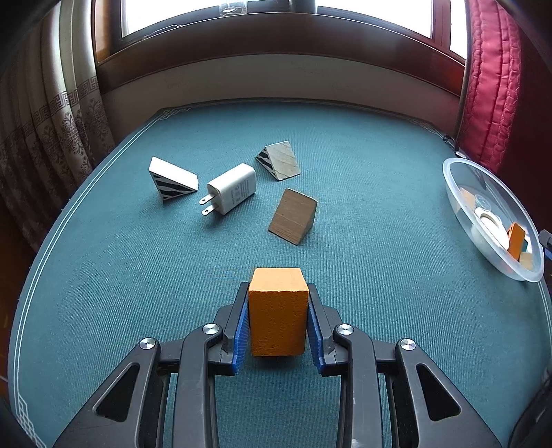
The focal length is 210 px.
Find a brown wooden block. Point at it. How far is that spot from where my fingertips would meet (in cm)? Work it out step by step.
Where the fingertips would meet: at (275, 289), depth ≈ 13.1 cm
Brown wooden block: at (292, 221), depth ≈ 17.0 cm
Ahead = object depth - fingertip depth = 17.0 - 13.1 = 3.9 cm
Right of the fingertips ≈ 1.3 cm
Down from the fingertips ≈ -4.4 cm
Straight-line distance = √(ahead² + right² + down²) = √(3.9² + 1.3² + (-4.4)²) = 6.0 cm
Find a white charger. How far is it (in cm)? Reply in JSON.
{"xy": [233, 187], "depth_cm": 17.8}
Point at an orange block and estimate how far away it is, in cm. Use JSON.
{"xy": [278, 291], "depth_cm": 9.9}
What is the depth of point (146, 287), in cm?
14.2
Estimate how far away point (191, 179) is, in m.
0.22
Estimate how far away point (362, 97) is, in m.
0.43
